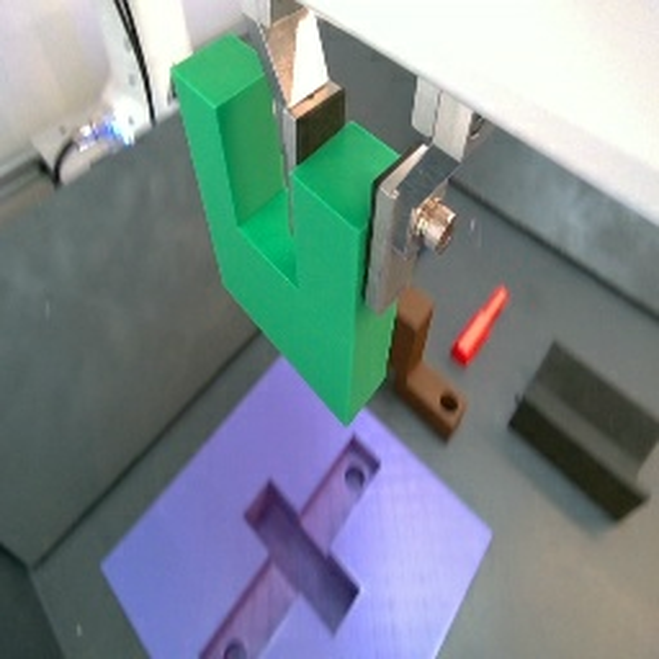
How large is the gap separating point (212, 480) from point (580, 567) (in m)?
0.34

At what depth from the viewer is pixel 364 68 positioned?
0.58 meters

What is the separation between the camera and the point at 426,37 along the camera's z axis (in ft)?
0.24

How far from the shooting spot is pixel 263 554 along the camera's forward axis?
328 mm

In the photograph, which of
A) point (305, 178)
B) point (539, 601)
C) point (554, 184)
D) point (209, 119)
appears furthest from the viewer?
point (554, 184)

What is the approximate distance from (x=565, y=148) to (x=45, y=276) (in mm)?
428

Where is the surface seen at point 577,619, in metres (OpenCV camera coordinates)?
(0.226, 0.190, 0.352)

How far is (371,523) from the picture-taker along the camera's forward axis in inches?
13.36

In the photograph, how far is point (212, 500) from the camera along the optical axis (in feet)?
1.15

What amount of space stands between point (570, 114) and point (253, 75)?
13.8 centimetres

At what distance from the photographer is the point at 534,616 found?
354 millimetres

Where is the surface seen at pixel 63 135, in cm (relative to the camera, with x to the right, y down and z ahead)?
(-46.1, -26.4, 71.1)

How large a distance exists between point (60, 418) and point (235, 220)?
29.6 centimetres

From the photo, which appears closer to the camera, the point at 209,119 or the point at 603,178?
the point at 603,178

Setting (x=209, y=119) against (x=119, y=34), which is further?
(x=119, y=34)

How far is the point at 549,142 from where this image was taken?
0.215ft

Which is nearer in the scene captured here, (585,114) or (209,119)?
(585,114)

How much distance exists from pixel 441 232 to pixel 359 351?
0.06 meters

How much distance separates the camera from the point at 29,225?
36.5 cm

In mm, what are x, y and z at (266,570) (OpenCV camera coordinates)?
(-47, 150, 339)

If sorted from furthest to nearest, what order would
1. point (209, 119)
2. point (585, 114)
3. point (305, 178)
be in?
1. point (209, 119)
2. point (305, 178)
3. point (585, 114)

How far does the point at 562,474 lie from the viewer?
0.41 metres

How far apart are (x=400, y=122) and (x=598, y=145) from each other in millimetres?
614
